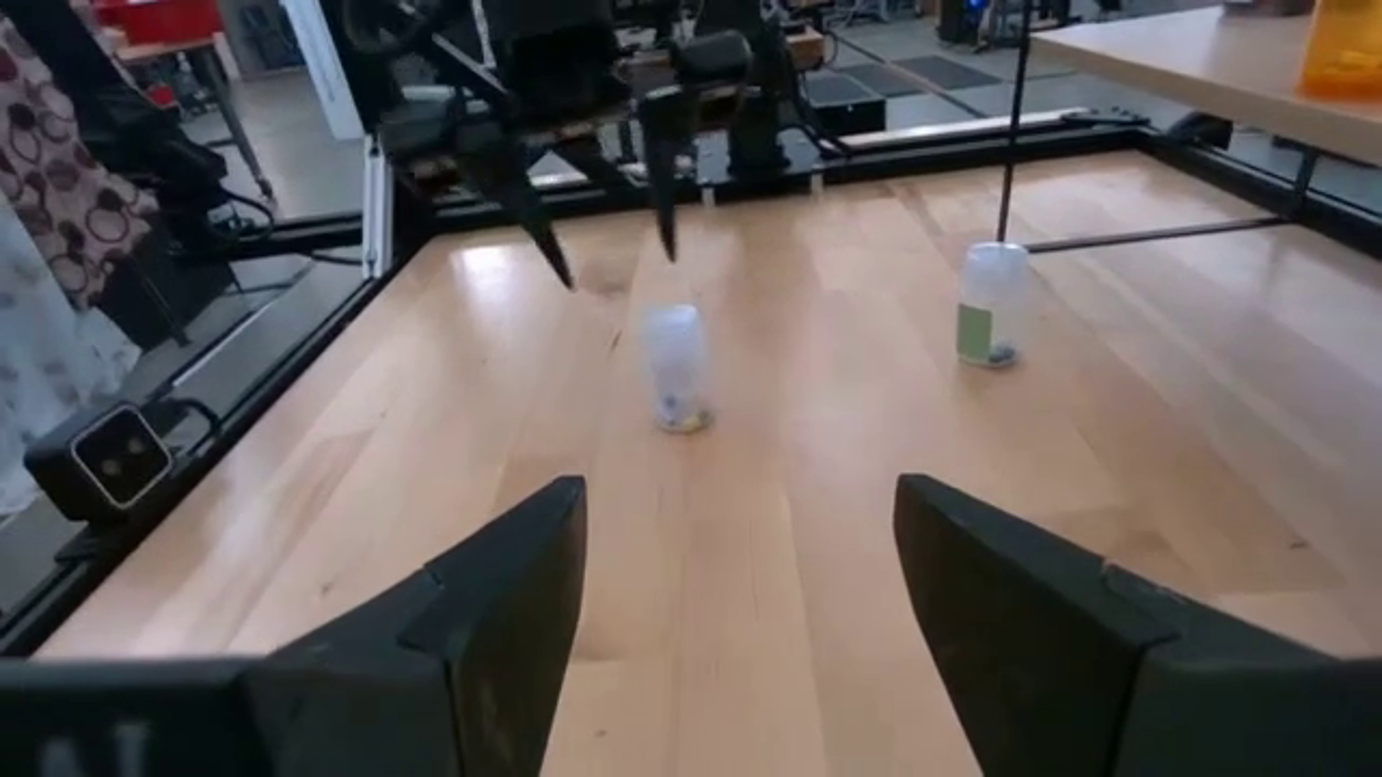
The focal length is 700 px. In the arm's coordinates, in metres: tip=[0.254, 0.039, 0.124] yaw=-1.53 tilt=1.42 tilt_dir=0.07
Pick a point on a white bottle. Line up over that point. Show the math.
White bottle: at (990, 322)
Going straight down, the gripper lands: below the image
Offset right in the image ≈ 0.136 m
Offset up in the image ≈ 0.256 m
Image right, in the arm's axes = (cos(yaw), sin(yaw)) = (cos(-1.53), sin(-1.53)) = (0.041, -0.999)
Image up, in the arm's axes = (-sin(yaw), cos(yaw)) = (0.999, 0.041)
Move = offset right · image right + offset up · image up = 0.136 · (0.041, -0.999) + 0.256 · (0.999, 0.041) = (0.261, -0.125) m
Target = tip + move = (0.254, 0.039) + (0.261, -0.125) = (0.515, -0.086) m
Length of the move = √(0.261² + (-0.125)²) = 0.289 m
Lined up to begin with (within 0.02 m)? 0.289 ≥ 0.02, so no
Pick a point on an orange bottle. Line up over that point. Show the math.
Orange bottle: at (1342, 74)
Going straight down, the gripper lands: below the image
Offset right in the image ≈ 0.213 m
Offset up in the image ≈ 0.168 m
Image right, in the arm's axes = (cos(yaw), sin(yaw)) = (cos(-1.53), sin(-1.53)) = (0.041, -0.999)
Image up, in the arm's axes = (-sin(yaw), cos(yaw)) = (0.999, 0.041)
Move = offset right · image right + offset up · image up = 0.213 · (0.041, -0.999) + 0.168 · (0.999, 0.041) = (0.177, -0.206) m
Target = tip + move = (0.254, 0.039) + (0.177, -0.206) = (0.431, -0.167) m
Length of the move = √(0.177² + (-0.206)²) = 0.272 m
Lined up to begin with (within 0.02 m)? 0.272 ≥ 0.02, so no
